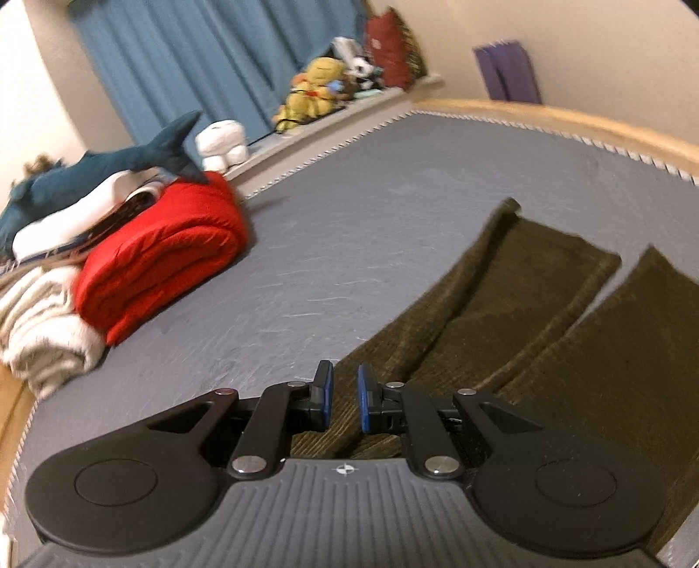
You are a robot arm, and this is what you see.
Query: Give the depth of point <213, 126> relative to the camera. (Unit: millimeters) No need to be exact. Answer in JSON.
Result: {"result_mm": 1177}
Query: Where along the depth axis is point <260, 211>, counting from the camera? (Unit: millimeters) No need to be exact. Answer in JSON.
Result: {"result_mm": 1078}
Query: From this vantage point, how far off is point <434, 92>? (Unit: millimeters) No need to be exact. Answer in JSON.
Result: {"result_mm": 1228}
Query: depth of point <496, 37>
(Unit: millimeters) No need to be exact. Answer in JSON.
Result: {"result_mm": 929}
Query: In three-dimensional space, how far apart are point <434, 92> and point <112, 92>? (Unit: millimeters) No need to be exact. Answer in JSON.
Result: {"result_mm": 1803}
